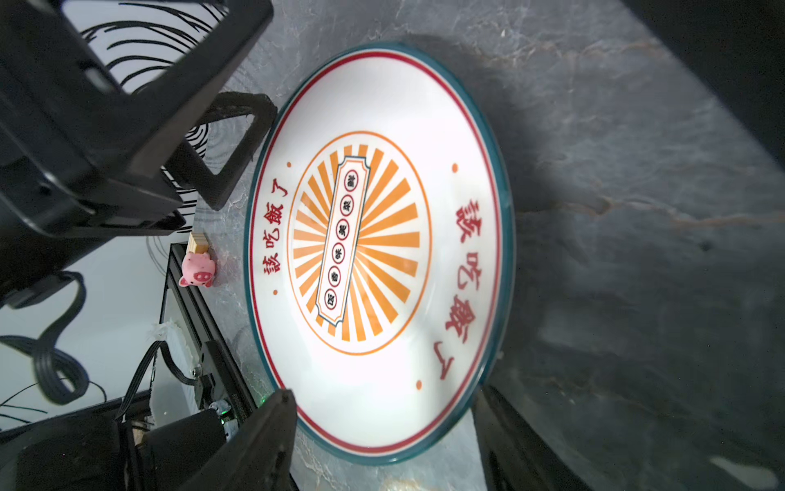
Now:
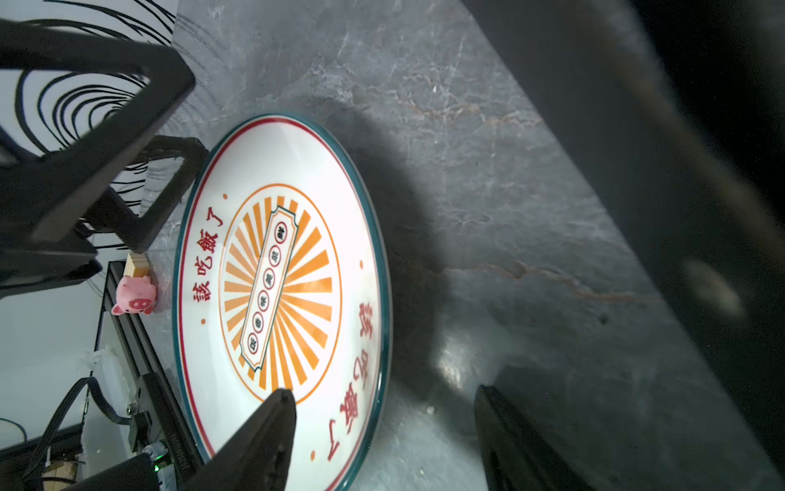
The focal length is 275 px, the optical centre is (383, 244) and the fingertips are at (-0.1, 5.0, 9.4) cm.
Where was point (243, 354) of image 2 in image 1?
[320, 314]
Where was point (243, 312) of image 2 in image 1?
[316, 272]
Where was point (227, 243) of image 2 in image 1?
[293, 211]
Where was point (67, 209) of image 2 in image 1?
[158, 144]
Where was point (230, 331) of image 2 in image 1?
[304, 296]
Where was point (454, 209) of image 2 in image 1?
[526, 152]
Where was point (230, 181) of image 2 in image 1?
[295, 147]
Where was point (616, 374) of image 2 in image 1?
[722, 303]
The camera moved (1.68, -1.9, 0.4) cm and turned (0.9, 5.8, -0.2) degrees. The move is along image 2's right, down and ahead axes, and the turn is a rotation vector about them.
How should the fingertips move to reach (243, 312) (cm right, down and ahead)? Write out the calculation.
In image 1: (316, 272)
Lens distortion: small, but non-square pixels can throw off triangulation
Depth: about 17.8 cm
Right of the camera: about -9.1 cm
Down from the camera: about 4.2 cm
Offset = (right, down, depth) - fingertips = (-9.1, 4.2, 17.8) - (-0.1, 5.0, 9.4) = (-9.0, -0.8, 8.4) cm
Between the fingers? no
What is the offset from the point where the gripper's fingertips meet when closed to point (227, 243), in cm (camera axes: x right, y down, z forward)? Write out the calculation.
In image 1: (293, 211)
Lens distortion: small, but non-square pixels can throw off triangulation
Depth: about 18.6 cm
Right of the camera = (x - centre x) * depth / focal length = (227 - 383) * 18.6 / 275 = -10.6 cm
Down from the camera = (y - centre y) * depth / focal length = (243 - 244) * 18.6 / 275 = -0.1 cm
Offset = (right, down, depth) - fingertips = (-10.6, -0.1, 18.6) - (-0.1, 5.0, 9.4) = (-10.5, -5.1, 9.2) cm
Between the fingers? no
